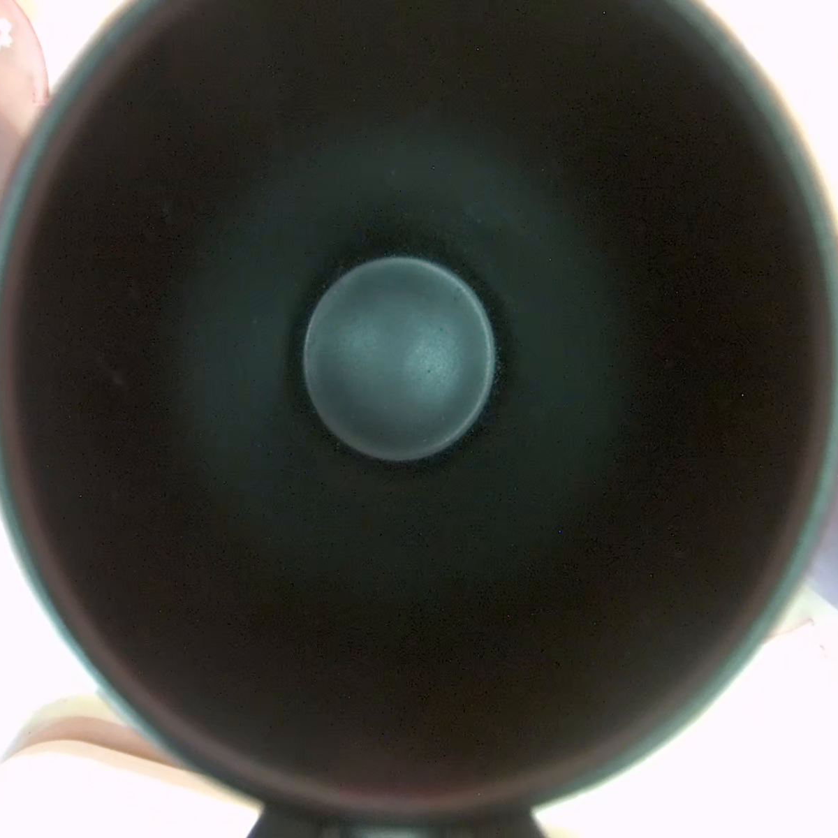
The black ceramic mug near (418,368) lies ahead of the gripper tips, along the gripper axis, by 2.6 inches.
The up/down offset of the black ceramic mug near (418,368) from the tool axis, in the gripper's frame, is 1.4 inches up.
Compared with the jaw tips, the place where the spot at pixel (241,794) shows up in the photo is lower.
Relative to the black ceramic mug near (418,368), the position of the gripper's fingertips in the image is lower.
